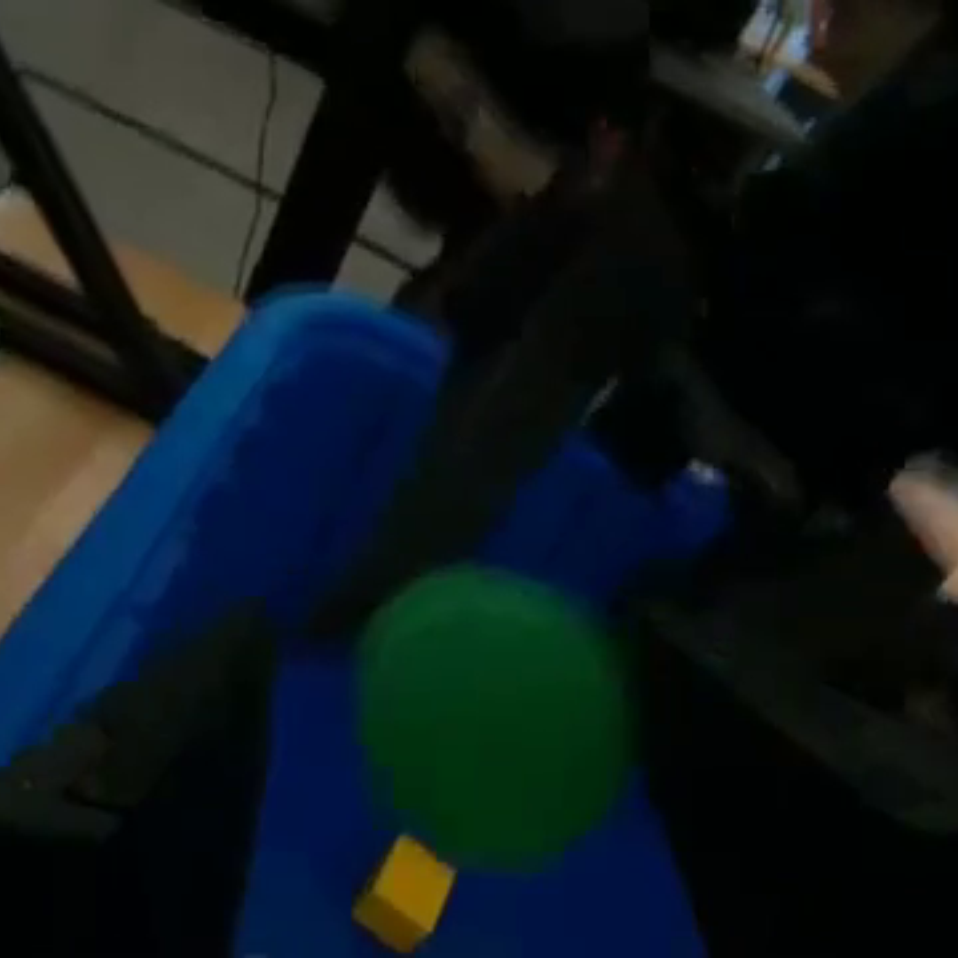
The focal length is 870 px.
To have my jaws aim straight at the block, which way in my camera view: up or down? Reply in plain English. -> Needs to go down.
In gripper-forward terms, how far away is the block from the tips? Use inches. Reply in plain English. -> 7.1 in from the fingertips.
